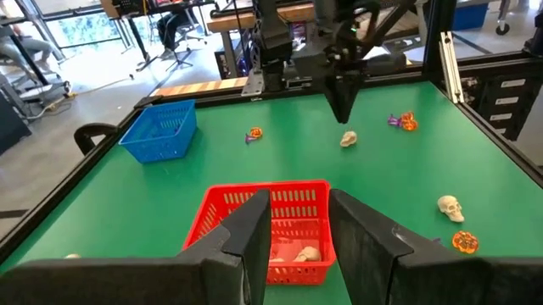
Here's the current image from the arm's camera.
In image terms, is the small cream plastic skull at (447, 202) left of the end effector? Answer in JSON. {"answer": false}
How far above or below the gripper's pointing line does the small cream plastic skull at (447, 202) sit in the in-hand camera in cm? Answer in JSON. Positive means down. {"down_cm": 11.0}
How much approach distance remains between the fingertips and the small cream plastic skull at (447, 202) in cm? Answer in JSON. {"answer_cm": 19.2}
